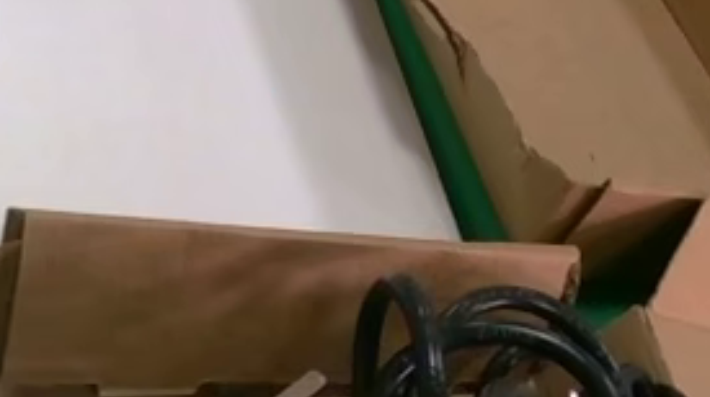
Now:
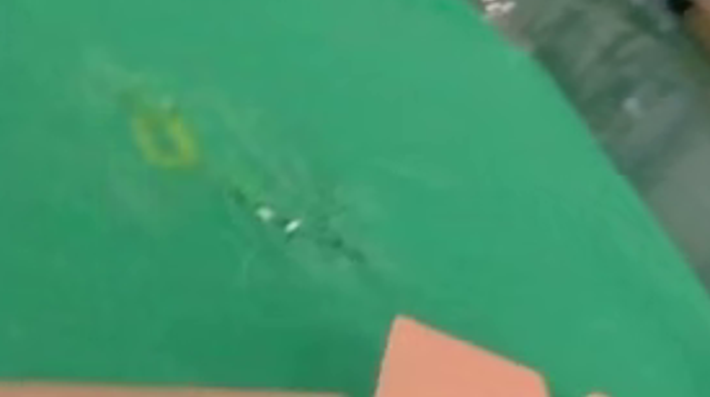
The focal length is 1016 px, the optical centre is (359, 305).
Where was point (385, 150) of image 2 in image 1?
out of view
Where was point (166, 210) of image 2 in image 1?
out of view
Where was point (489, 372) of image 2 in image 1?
out of view
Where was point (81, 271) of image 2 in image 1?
out of view
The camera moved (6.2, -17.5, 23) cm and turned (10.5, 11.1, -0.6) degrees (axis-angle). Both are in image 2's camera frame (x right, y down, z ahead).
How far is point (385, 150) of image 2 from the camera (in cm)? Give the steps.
Match in image 1: out of view, so can't triangulate
Estimated depth ≈ 61.4 cm
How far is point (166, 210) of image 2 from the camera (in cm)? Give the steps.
Match in image 1: out of view, so can't triangulate
Estimated depth ≈ 46.1 cm
